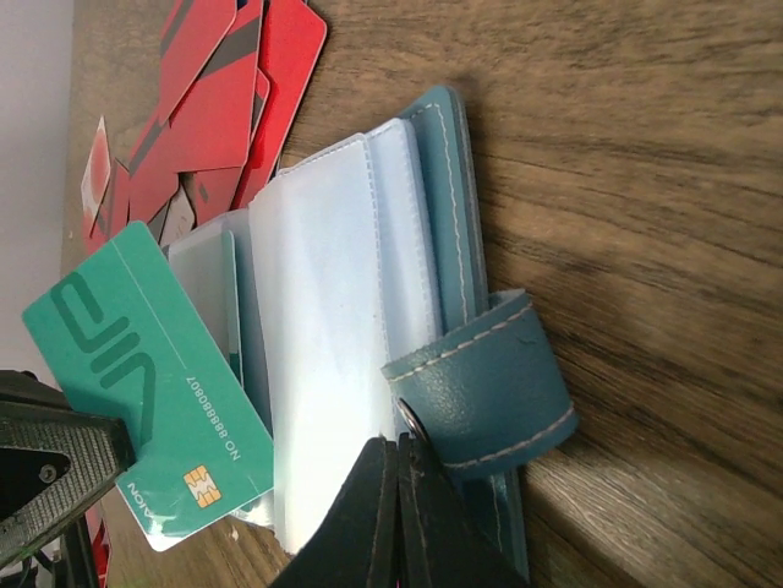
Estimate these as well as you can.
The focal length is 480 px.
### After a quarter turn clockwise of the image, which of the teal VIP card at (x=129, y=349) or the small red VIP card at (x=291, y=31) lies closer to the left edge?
The teal VIP card.

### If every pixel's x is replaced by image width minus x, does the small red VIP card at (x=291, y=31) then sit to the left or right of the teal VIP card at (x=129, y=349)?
Left.

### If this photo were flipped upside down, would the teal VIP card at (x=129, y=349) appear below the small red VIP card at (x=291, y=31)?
No.

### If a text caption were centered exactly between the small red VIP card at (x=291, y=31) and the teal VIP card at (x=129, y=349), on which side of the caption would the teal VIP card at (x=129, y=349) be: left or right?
Left.

